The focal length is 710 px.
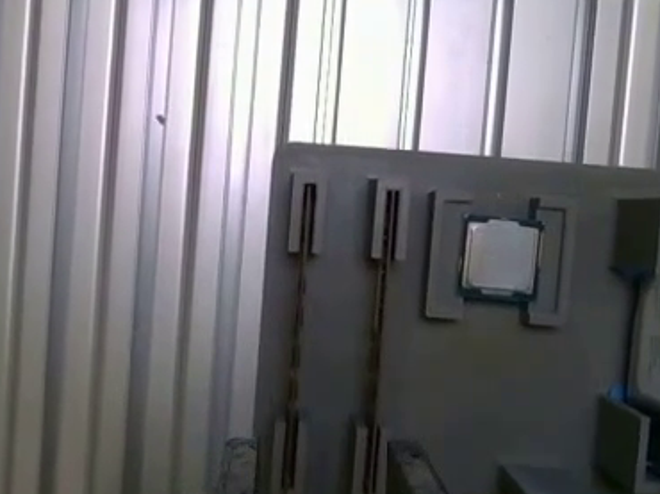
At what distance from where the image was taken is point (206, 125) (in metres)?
0.325

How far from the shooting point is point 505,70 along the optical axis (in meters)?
0.335

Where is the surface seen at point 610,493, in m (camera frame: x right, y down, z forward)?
(0.132, 0.116, 0.342)

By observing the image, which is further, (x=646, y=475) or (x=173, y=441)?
(x=173, y=441)

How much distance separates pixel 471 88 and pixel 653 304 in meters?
0.125

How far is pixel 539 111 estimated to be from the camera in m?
0.337

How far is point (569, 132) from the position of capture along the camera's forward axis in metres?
0.339

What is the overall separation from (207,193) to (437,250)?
0.108 m

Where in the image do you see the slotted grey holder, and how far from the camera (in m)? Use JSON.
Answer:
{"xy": [470, 412], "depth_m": 0.334}

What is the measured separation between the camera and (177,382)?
32.9 centimetres

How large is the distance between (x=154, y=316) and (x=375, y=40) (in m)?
0.165

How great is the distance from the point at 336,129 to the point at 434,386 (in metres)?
0.128

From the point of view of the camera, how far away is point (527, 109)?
0.337m

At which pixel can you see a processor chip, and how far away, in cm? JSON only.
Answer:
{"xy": [498, 259], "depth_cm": 32.0}

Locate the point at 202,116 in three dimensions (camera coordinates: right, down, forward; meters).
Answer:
(-0.060, -0.061, 0.325)

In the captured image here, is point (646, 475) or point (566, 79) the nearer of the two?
point (646, 475)

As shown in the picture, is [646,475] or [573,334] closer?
[646,475]

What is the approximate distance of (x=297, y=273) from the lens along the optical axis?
0.324 metres

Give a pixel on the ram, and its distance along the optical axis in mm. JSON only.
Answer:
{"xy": [379, 343], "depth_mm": 325}

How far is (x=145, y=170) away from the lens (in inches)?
12.74
